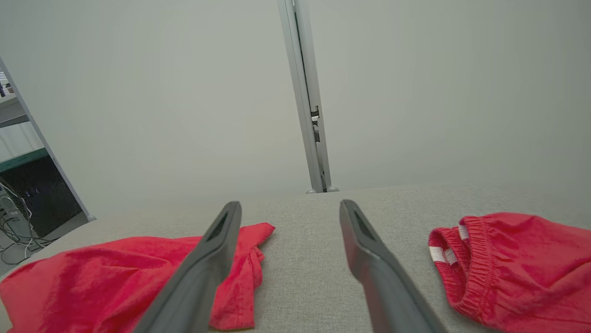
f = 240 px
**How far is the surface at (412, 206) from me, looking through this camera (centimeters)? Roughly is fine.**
38 centimeters, roughly.

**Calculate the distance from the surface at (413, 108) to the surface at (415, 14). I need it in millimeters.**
Around 225 millimeters.

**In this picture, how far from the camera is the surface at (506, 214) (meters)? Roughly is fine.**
It's about 0.26 meters away.

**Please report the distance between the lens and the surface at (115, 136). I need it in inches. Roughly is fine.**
I'd say 31 inches.

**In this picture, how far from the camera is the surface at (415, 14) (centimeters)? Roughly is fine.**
About 58 centimeters.

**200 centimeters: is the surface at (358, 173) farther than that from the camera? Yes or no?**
No

